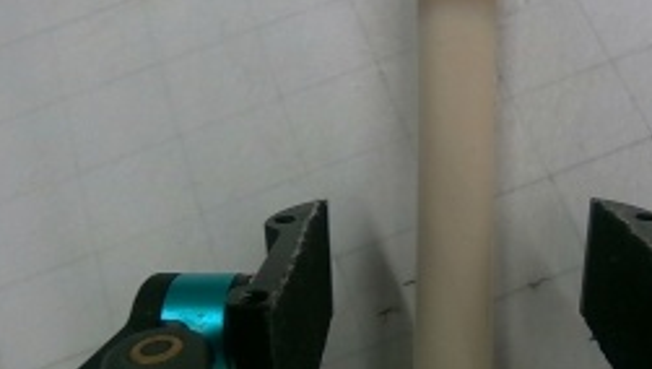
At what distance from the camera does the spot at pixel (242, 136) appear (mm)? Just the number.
129

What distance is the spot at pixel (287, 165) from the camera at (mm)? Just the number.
125

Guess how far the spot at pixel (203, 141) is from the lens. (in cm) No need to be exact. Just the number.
13

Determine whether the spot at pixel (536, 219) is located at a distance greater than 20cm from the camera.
no

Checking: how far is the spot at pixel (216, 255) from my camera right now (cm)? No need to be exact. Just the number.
12

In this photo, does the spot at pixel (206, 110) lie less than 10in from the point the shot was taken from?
yes

